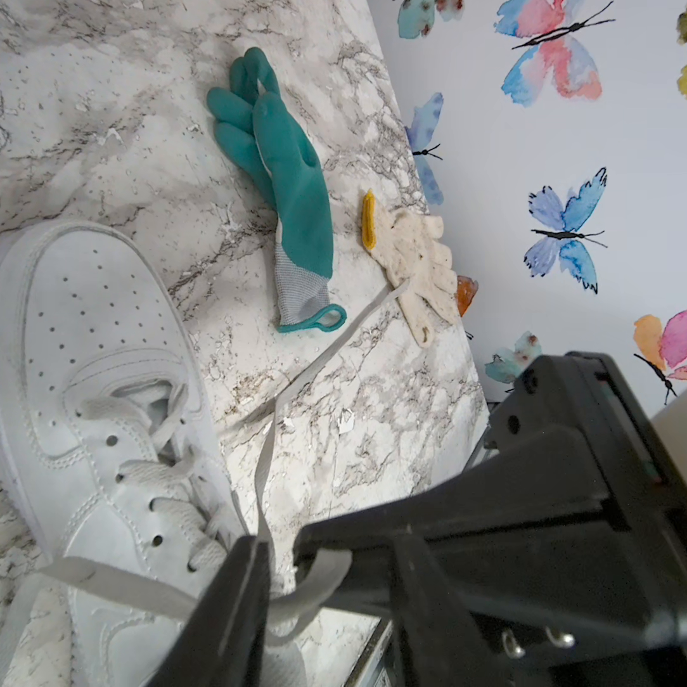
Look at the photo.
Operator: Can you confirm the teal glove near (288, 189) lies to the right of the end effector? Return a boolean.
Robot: False
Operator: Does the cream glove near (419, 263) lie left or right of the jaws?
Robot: Right
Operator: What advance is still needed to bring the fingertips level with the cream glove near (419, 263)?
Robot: 419 mm
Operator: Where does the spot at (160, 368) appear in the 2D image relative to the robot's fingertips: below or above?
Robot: Above
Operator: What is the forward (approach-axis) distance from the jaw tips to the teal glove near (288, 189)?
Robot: 259 mm
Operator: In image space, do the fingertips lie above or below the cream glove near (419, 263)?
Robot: Below
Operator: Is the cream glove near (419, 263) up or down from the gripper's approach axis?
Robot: Down
